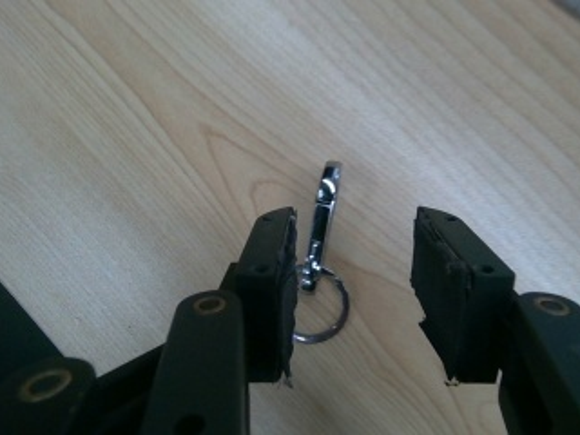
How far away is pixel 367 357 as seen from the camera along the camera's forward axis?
0.480ft

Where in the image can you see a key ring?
(318, 256)

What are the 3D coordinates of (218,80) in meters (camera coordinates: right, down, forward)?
(-0.029, -0.055, 0.162)

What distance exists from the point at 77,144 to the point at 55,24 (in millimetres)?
53

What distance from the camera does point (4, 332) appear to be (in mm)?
162

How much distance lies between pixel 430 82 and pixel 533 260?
0.080m

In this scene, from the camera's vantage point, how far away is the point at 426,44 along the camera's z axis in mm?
154

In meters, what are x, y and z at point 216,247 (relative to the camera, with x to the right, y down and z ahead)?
(-0.028, 0.012, 0.156)

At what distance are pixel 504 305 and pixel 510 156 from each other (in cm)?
9.8

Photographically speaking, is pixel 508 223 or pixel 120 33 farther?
pixel 120 33

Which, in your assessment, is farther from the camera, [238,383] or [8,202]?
[8,202]

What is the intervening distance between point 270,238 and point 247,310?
18mm

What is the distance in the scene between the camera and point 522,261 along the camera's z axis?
0.469ft

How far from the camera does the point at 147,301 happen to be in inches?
6.18

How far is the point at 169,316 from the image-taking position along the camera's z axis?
15.6cm

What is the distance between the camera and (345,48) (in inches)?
6.20

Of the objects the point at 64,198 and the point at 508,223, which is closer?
the point at 508,223

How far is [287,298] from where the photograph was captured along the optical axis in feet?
0.269
